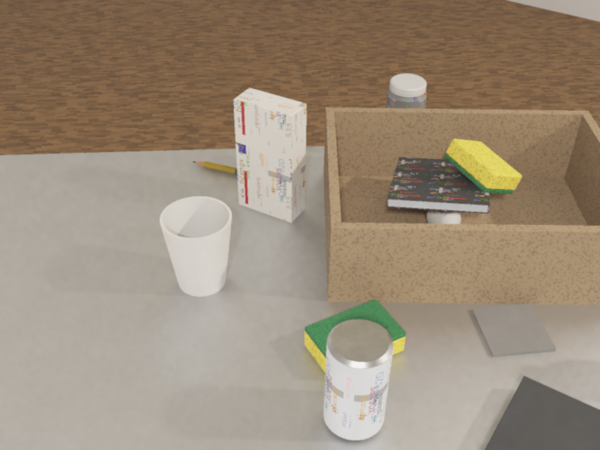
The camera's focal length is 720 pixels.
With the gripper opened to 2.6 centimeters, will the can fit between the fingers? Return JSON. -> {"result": false}
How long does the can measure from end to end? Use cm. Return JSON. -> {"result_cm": 13.2}
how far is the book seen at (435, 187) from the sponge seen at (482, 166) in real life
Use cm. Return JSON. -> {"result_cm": 6.8}
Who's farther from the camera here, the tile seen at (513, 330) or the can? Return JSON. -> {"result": "tile"}
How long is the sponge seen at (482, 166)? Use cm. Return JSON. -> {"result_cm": 10.7}
